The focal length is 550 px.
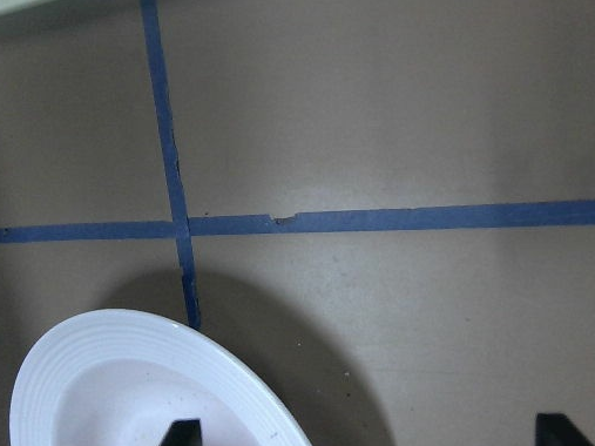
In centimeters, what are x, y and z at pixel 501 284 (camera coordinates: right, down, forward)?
(8.6, 2.6, 22.6)

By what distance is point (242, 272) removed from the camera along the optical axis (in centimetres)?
28.3

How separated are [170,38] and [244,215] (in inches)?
3.74

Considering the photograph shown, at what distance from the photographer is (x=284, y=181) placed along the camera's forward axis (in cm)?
26.2

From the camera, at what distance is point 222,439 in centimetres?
30.0

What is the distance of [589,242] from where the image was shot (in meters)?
0.209

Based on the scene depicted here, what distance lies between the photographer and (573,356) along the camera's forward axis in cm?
21.9

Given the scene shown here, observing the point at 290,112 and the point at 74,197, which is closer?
the point at 290,112

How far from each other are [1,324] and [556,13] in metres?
0.375

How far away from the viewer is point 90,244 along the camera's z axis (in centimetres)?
32.6

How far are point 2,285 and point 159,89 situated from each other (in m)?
0.185

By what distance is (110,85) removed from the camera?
0.297 metres

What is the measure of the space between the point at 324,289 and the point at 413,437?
8.2 centimetres

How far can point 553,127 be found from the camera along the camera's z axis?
20.7 centimetres

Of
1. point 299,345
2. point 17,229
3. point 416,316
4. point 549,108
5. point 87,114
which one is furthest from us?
point 17,229

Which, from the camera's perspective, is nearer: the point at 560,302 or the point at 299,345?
the point at 560,302

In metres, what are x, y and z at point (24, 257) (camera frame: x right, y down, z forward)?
(-0.173, 0.022, 0.354)

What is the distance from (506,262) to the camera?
22.4 cm

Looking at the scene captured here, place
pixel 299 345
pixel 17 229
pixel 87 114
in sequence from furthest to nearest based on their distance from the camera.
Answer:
pixel 17 229, pixel 87 114, pixel 299 345

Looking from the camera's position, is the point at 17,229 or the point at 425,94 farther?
the point at 17,229

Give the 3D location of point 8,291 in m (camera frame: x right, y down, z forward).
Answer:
(-0.189, 0.045, 0.367)

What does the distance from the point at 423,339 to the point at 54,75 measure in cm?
24.5

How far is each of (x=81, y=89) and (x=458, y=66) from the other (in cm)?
20.3
